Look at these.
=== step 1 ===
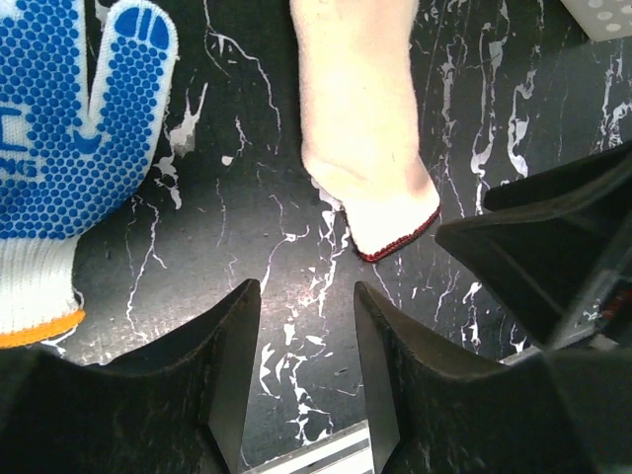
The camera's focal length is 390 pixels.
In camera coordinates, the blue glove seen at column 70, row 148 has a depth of 168 millimetres.
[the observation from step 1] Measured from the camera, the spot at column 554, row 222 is 149 millimetres away.
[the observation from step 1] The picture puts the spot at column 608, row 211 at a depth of 127 millimetres.
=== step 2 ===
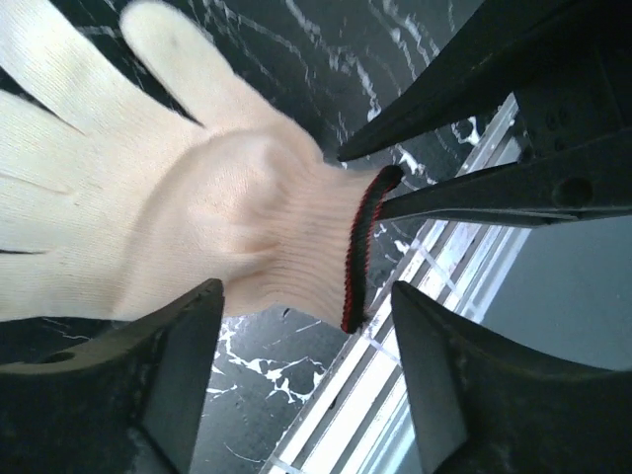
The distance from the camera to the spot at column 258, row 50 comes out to 200 millimetres.
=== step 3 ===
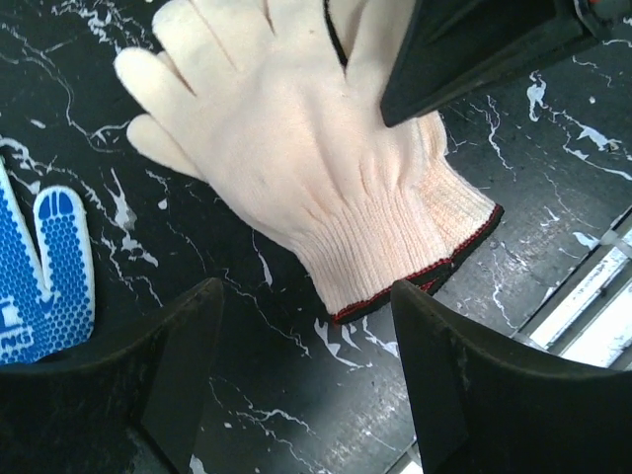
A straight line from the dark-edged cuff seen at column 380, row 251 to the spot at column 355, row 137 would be 58 millimetres long.
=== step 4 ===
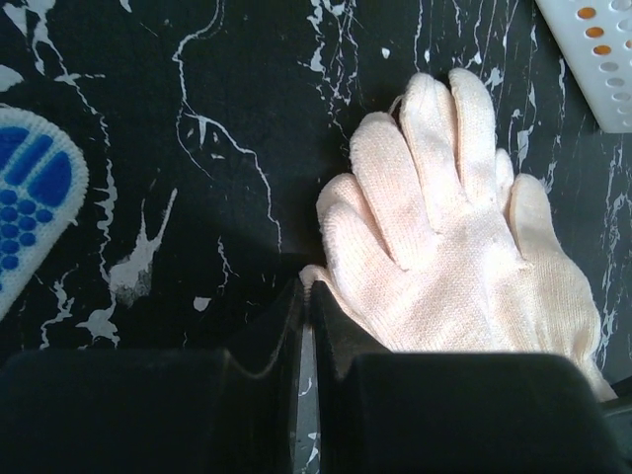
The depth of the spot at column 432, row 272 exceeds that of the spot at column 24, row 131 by 80 millimetres.
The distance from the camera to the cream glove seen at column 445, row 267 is 178 millimetres.
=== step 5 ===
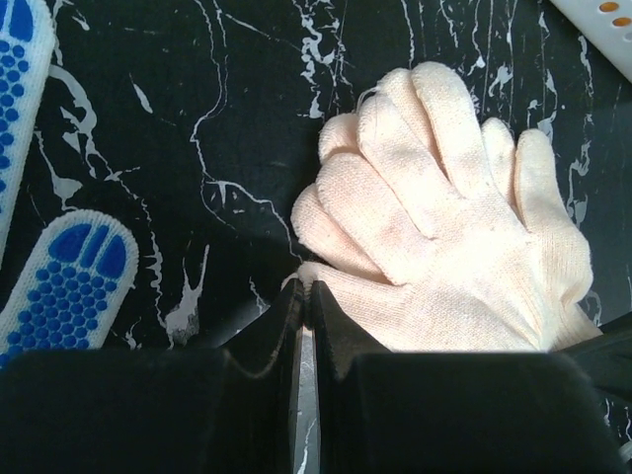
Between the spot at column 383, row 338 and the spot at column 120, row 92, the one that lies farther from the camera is the spot at column 383, row 338.
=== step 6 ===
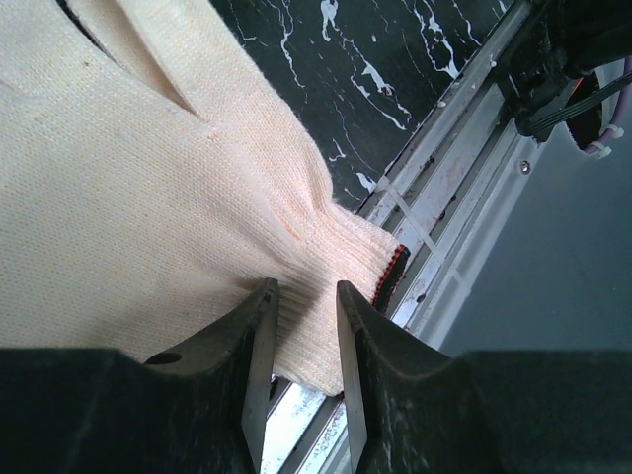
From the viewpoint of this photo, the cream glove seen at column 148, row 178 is 131 millimetres away.
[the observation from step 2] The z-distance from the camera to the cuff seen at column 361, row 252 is 143 millimetres.
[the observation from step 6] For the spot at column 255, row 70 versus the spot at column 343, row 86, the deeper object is the spot at column 343, row 86.
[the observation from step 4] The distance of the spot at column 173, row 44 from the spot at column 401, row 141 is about 90 millimetres.
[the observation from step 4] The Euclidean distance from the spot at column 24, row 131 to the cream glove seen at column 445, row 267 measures 162 millimetres.
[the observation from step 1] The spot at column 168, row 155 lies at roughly 192 millimetres from the camera.
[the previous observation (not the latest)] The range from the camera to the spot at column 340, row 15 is 164 millimetres.
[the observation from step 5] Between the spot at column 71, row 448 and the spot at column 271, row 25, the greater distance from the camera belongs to the spot at column 271, row 25.
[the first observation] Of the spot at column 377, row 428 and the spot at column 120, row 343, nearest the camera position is the spot at column 377, row 428.
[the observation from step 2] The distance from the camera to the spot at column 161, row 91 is 178 millimetres.
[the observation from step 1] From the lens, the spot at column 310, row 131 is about 212 millimetres away.
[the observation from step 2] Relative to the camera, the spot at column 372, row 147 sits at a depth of 147 millimetres.
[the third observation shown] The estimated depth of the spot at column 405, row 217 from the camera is 192 millimetres.
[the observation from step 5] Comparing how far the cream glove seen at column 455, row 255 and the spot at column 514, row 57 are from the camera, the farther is the spot at column 514, row 57.
